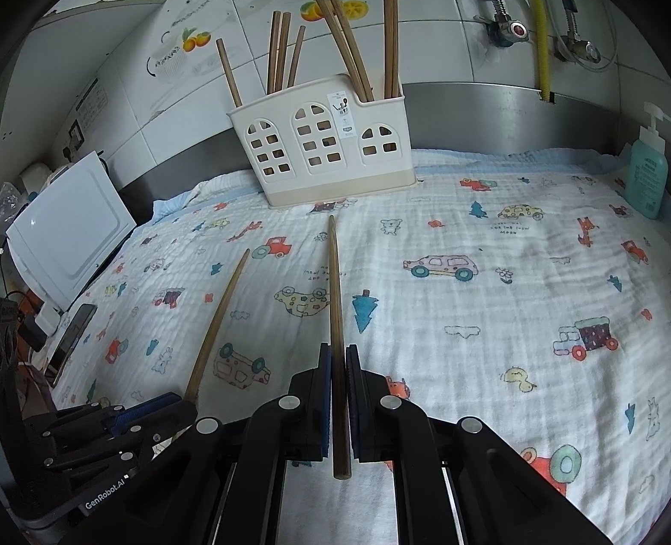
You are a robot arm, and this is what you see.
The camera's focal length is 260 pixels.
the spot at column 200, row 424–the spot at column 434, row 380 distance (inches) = 4.5
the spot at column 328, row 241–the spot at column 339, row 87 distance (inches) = 6.1
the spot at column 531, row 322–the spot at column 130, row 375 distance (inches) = 12.9
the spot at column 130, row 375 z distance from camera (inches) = 7.0
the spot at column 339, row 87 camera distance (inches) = 8.3
